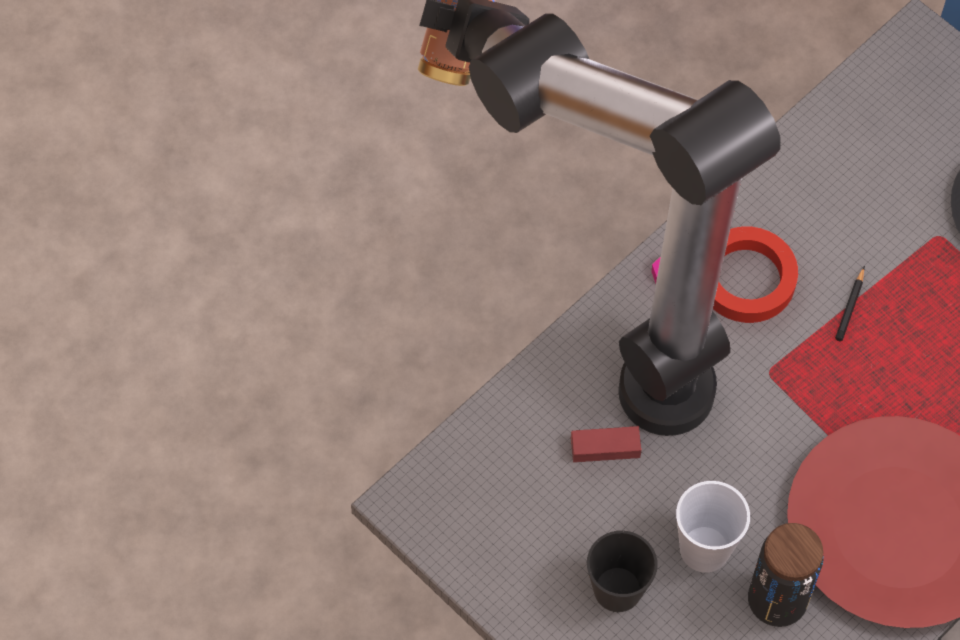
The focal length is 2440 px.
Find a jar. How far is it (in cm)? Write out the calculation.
Location: (785, 574)
Edge pixels: (756, 564), (814, 585)
Apparent size = √((814 - 756)² + (585 - 564)²) = 62 px
Actual size ≈ 6.2 cm
Depth = focal length × actual size / apparent size = 2440 × 6.2 / 62 = 244.0 cm
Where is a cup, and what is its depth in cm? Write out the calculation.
Location: (710, 524)
Edge pixels: (683, 559), (731, 486)
Apparent size = √((731 - 683)² + (559 - 486)²) = 87 px
Actual size ≈ 9.4 cm
Depth = focal length × actual size / apparent size = 2440 × 9.4 / 87 = 263.6 cm
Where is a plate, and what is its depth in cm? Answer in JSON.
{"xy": [886, 519], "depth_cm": 262.8}
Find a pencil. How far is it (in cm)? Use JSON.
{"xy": [850, 307], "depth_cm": 273.9}
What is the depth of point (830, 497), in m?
2.636
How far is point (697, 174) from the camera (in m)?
2.175
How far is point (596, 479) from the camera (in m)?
2.652
